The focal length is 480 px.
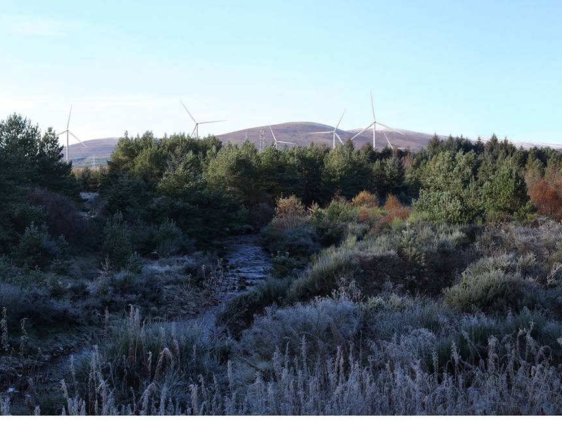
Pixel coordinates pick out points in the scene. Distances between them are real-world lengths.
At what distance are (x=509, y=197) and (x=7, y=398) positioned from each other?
19849 millimetres

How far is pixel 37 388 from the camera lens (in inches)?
240

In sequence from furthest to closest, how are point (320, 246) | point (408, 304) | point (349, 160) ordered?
point (349, 160) > point (320, 246) > point (408, 304)

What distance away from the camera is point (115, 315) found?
9.69 metres

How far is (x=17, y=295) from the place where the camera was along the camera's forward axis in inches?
366

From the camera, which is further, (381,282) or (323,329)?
(381,282)

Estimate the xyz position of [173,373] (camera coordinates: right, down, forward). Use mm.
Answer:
(-1111, 1683, 4963)

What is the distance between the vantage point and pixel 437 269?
12.1 metres

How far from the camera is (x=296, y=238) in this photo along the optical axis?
23.0 meters

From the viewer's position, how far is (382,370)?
13.8 feet

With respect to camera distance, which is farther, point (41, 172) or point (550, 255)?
point (41, 172)

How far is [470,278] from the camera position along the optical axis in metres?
8.91

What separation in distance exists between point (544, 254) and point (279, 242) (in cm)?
1282

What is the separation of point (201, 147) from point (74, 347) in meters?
41.0

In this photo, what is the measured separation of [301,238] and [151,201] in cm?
768

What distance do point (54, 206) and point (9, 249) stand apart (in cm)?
448

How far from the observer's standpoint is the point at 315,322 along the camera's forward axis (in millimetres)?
5968

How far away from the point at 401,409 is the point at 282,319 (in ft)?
10.8

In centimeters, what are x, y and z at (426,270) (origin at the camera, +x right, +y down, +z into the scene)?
(359, 147, 1181)

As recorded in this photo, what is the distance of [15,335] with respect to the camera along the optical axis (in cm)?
870

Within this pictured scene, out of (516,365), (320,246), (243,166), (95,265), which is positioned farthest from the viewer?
(243,166)

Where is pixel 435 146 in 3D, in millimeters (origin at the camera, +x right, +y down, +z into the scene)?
(21520, -8905, 66955)

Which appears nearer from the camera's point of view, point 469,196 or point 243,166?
point 469,196
